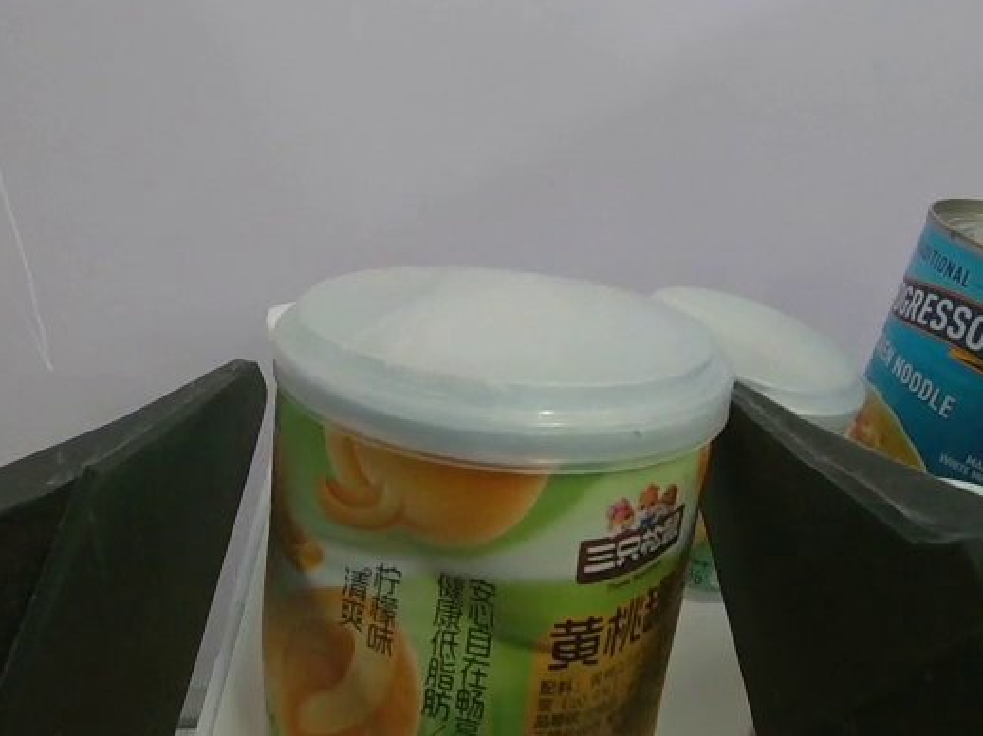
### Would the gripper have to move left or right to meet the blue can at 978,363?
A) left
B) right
B)

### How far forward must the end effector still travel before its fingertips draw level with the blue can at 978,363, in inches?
1 inch

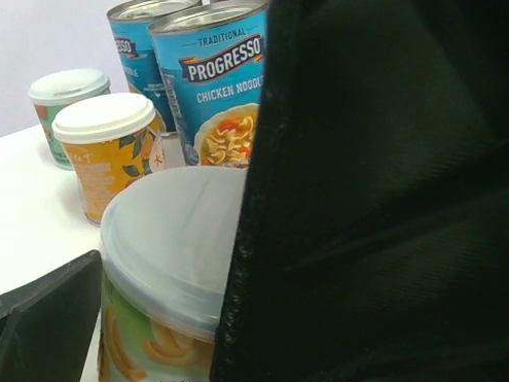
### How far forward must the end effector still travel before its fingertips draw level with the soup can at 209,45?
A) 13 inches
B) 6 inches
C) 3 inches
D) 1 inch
B)

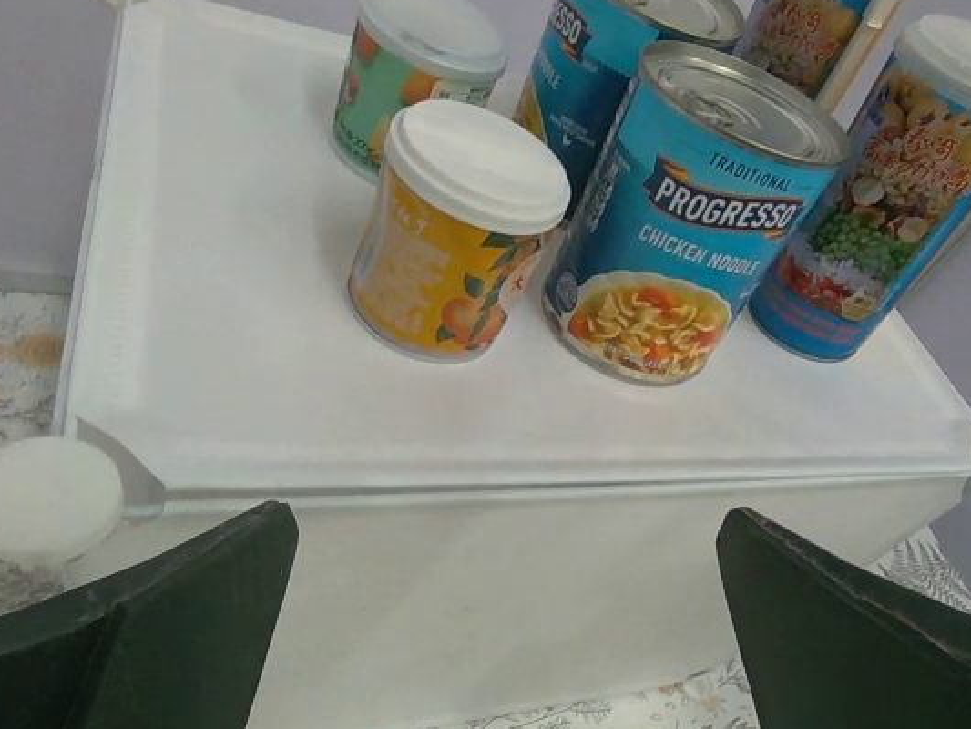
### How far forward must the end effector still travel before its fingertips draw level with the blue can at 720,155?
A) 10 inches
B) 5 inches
B)

